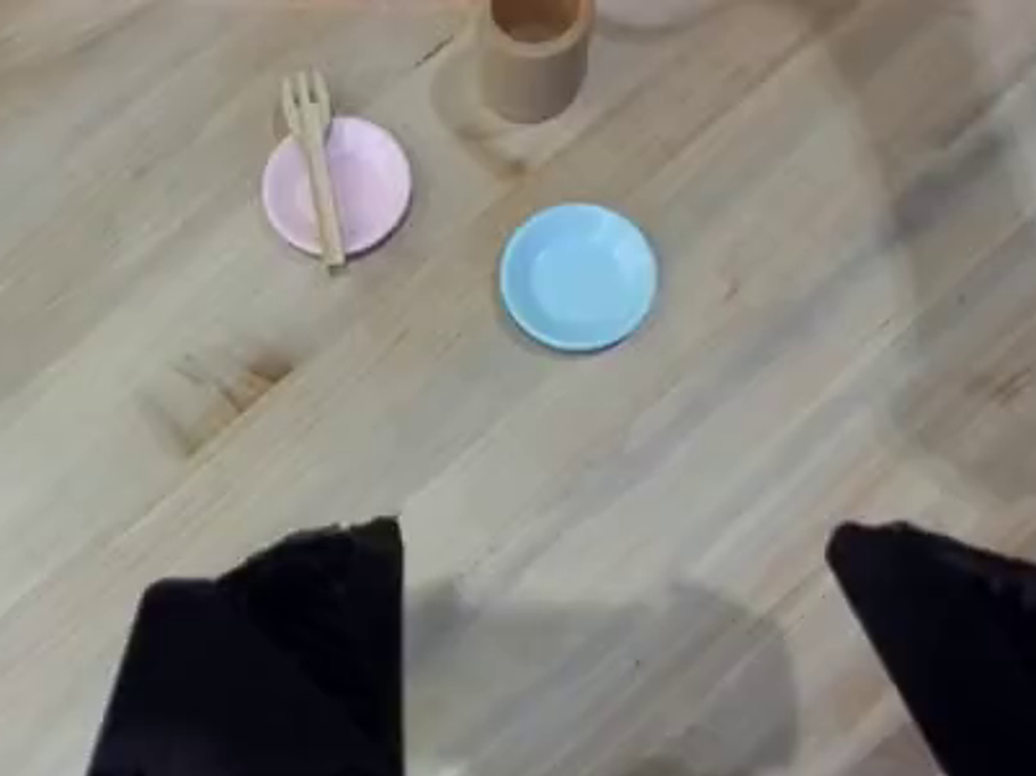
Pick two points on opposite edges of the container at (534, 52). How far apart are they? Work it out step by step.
True size ≈ 5.6 cm
Edges: (475, 63), (586, 63)
Apparent size = 586 - 475 = 111 px
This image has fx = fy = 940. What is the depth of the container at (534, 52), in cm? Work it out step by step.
Distance = focal length * true size / apparent size = 940 * 5.6 / 111 = 47.4 cm
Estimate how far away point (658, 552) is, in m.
0.46
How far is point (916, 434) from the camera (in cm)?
46.0
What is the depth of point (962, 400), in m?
0.46
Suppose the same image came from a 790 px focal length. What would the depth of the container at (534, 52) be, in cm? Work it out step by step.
Distance = focal length * true size / apparent size = 790 * 5.6 / 111 = 39.9 cm
